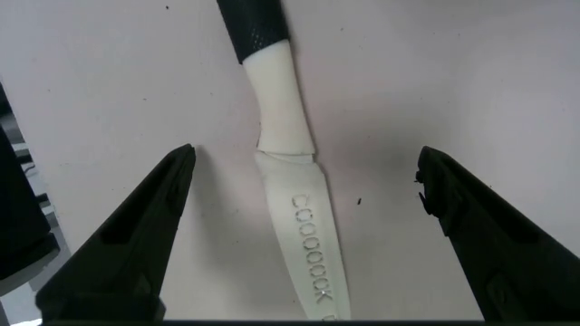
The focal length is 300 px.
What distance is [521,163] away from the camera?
4.69 inches

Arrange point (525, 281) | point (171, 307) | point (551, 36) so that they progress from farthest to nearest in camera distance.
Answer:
point (171, 307), point (551, 36), point (525, 281)

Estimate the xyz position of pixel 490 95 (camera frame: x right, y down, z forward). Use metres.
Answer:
(0.078, -0.026, 0.113)

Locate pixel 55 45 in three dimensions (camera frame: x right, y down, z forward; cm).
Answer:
(-9.6, -4.8, 12.2)

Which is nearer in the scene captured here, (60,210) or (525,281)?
(525,281)

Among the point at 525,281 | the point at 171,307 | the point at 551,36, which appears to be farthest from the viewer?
the point at 171,307

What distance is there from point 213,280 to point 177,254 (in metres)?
0.02

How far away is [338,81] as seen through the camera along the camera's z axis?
12.1 cm

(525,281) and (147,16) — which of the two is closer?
(525,281)

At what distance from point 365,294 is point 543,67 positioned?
0.399 ft

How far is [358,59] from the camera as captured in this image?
0.386 feet

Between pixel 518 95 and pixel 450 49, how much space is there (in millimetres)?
32

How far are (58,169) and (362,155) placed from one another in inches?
5.51

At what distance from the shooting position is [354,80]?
0.393ft

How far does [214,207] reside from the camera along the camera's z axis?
13.4 cm

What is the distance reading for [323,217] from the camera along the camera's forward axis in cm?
12.9

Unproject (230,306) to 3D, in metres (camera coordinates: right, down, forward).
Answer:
(-0.029, 0.073, 0.148)

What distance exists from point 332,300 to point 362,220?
0.04 meters

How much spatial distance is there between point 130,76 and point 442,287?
0.17 m

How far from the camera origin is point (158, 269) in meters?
0.09

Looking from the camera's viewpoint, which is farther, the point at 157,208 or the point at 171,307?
the point at 171,307

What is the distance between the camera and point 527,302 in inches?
2.59

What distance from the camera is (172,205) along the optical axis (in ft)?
0.31
